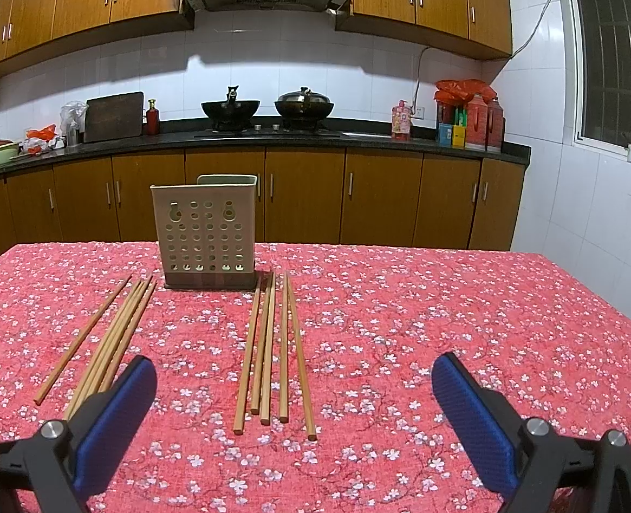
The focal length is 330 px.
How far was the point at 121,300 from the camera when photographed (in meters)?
0.39

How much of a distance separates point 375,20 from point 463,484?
2043 millimetres

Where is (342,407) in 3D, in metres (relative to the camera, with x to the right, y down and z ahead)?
(0.025, 0.130, 0.266)

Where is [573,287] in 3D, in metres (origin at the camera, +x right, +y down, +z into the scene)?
(0.522, 0.057, 0.521)

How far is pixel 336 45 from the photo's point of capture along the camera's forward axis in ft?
5.98

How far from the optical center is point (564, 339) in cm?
35.7

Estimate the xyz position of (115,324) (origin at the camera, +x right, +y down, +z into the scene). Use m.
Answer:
(-0.232, 0.078, 0.333)

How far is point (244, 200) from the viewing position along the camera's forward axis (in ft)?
1.30

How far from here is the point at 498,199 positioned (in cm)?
177.4

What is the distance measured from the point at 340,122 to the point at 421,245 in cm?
92.2

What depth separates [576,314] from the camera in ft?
1.38

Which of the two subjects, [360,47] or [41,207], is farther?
[360,47]

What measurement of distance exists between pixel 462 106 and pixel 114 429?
2337 mm

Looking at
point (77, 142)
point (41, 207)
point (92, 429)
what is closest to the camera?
point (92, 429)

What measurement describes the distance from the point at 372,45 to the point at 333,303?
205.6 centimetres

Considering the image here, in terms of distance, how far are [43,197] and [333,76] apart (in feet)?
6.12

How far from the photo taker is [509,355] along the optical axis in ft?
1.08

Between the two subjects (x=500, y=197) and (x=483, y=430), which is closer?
(x=483, y=430)

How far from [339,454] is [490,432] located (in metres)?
0.19

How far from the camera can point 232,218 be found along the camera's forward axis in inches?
16.00

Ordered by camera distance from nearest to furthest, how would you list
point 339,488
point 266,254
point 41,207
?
point 339,488
point 266,254
point 41,207

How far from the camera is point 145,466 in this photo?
0.18 m

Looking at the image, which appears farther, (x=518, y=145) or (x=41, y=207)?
(x=518, y=145)
